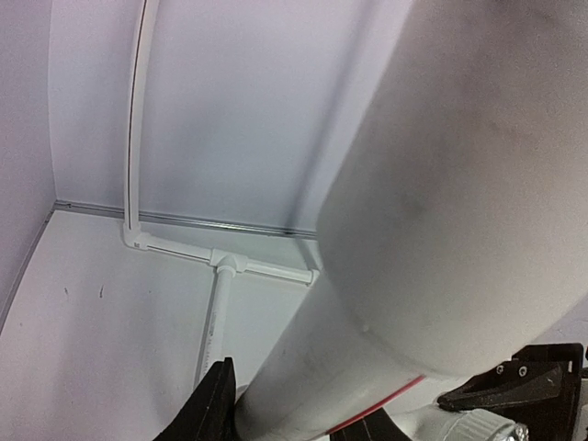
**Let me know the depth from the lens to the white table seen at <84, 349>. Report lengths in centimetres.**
35.8

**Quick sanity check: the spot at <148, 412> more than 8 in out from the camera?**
yes

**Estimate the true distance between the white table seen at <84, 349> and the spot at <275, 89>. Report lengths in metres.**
0.527

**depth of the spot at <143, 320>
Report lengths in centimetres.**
43.3

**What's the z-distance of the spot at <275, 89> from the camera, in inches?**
20.8

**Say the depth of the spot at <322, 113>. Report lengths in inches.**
22.6

